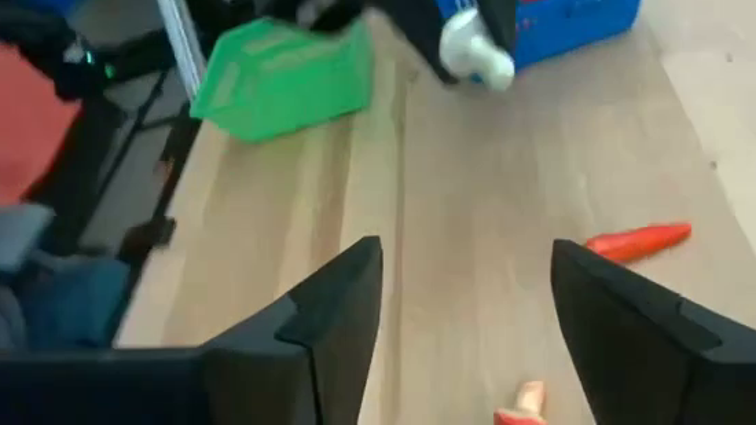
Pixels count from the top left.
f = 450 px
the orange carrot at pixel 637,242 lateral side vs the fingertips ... Right.
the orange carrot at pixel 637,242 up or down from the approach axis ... Down.
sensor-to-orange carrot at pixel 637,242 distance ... 22.8 cm.
